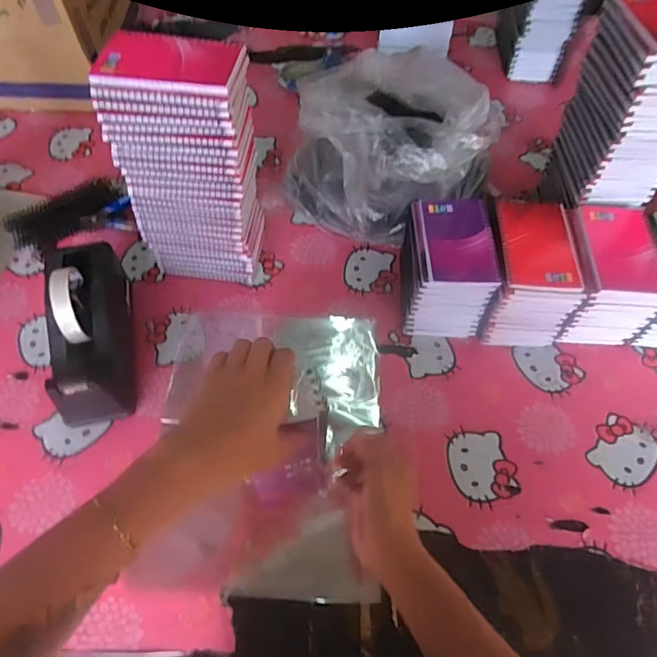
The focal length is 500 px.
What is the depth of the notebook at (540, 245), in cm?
57.7
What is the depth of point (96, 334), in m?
0.542
